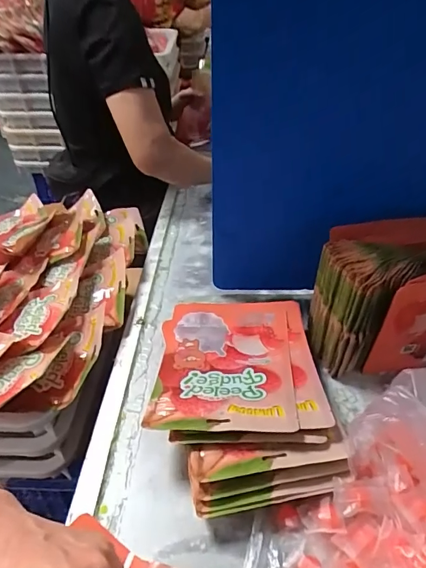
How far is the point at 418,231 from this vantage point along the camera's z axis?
51.2cm

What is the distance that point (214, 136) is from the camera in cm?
45.5

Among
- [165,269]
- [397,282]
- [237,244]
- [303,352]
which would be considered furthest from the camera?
[165,269]

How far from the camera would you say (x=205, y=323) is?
1.884 feet

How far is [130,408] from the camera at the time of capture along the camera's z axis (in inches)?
20.02

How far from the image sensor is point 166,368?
0.51 metres

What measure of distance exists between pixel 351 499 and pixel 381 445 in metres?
0.07

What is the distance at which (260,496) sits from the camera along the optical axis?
0.39 m

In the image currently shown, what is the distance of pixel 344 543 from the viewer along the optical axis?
1.171ft

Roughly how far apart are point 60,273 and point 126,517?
41.9 centimetres

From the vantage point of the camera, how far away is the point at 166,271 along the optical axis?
2.426 ft

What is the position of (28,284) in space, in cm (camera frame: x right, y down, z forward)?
(-31.5, 0.1, 71.4)

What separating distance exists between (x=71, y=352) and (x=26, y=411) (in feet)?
0.30

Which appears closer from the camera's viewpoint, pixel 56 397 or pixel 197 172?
pixel 56 397

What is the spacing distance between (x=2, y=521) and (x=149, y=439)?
0.24 metres

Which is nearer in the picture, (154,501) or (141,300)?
(154,501)

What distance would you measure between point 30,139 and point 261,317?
1.35 m

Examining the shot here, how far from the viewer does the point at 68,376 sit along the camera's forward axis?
547mm

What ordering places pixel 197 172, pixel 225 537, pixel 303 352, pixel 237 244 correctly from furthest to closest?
pixel 197 172
pixel 237 244
pixel 303 352
pixel 225 537

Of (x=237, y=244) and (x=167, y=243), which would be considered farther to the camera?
(x=167, y=243)

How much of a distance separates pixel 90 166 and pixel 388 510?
92.8 centimetres

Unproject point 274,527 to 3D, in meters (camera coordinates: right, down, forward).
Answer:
(0.059, 0.232, 0.397)

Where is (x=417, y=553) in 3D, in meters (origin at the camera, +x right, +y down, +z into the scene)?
(0.165, 0.218, 0.337)
